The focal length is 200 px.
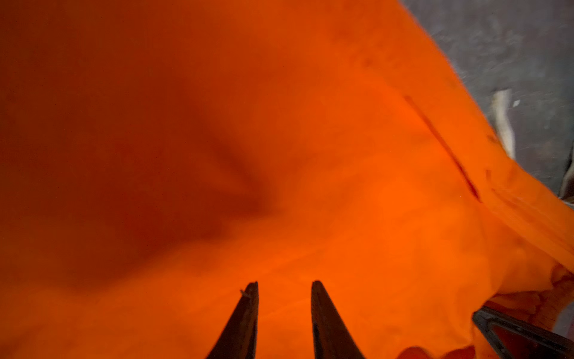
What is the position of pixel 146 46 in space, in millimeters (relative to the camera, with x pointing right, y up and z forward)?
(-63, 56, 92)

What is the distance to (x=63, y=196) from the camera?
0.298 feet

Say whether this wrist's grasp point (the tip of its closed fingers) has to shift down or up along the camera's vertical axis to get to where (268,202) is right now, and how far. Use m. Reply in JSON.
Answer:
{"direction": "up", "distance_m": 0.037}

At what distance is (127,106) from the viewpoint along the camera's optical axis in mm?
94

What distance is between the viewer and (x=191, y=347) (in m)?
0.121

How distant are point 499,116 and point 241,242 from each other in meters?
0.270

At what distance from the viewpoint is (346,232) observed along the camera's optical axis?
138 mm

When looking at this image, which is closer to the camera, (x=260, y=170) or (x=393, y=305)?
(x=260, y=170)

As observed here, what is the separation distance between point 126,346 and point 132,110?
0.116 meters

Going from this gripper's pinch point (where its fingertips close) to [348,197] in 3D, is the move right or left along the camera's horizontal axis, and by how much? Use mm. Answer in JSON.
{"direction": "right", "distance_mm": 43}

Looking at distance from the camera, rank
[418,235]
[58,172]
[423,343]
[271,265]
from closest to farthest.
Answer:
[58,172], [271,265], [418,235], [423,343]

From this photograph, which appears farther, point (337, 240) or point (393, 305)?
point (393, 305)

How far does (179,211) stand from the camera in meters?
0.109

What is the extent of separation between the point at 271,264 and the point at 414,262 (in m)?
0.116

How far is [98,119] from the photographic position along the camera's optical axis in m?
0.091

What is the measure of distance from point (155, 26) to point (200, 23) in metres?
0.020

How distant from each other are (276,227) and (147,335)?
0.293 feet

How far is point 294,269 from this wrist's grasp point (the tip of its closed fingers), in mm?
42

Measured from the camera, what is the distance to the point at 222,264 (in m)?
0.121

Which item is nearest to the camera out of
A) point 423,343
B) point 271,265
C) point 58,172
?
point 58,172

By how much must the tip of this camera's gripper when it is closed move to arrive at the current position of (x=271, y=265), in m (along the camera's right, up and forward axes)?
(-0.008, -0.002, 0.037)

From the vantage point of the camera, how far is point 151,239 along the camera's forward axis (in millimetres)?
106

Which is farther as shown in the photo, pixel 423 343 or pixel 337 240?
pixel 423 343

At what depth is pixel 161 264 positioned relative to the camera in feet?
0.358

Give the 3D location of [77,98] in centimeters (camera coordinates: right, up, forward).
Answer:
(-9.0, 3.2, 8.7)

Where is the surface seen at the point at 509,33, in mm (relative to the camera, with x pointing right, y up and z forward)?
(211, 127, 189)

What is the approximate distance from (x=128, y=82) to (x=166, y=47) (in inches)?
0.91
